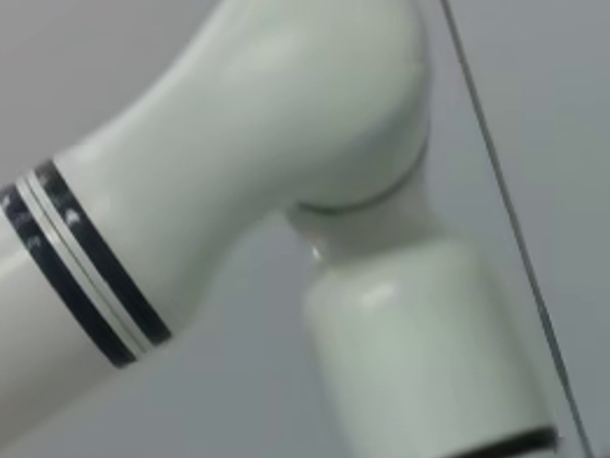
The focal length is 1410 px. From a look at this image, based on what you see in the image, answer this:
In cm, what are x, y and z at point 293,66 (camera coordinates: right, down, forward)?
(-0.3, -4.4, 39.0)

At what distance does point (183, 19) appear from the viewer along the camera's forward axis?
2.438ft

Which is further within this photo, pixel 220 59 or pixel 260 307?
pixel 260 307

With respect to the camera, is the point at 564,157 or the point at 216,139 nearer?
the point at 216,139

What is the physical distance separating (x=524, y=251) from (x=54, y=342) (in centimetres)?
42.0

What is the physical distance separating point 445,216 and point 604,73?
0.373ft

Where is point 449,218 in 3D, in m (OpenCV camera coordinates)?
(0.079, -0.006, 0.770)

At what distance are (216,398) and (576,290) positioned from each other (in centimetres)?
20.9

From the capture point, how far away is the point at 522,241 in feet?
2.538

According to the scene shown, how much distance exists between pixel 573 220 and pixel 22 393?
434 millimetres

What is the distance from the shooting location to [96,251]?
0.396 meters

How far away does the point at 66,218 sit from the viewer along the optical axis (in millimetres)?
398

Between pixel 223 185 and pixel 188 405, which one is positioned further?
pixel 188 405

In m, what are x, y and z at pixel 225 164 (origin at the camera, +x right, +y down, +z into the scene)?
(-0.022, -0.018, 0.397)

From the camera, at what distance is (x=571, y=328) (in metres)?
0.784

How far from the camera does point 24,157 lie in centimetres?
75.5

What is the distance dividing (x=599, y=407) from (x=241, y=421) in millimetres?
204

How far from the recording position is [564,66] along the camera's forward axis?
75.4cm

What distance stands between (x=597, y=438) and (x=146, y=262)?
468 mm

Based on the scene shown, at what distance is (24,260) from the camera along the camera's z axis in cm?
39.9

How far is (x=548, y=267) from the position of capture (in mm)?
776
